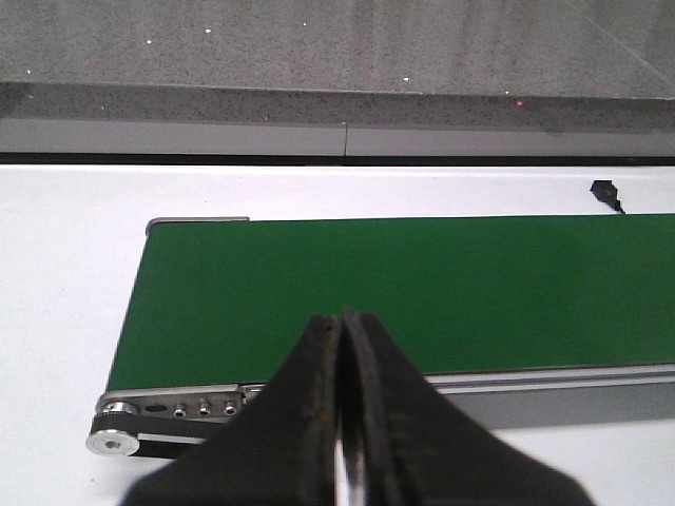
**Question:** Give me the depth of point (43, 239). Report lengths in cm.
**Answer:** 48.6 cm

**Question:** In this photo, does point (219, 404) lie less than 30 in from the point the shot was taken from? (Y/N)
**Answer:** Y

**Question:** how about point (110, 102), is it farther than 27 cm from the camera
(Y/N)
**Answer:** Y

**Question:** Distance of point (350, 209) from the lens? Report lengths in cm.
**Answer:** 55.1 cm

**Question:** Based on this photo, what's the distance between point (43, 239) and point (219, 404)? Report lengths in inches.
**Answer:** 11.4 in

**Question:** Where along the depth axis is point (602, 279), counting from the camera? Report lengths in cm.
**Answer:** 39.4 cm

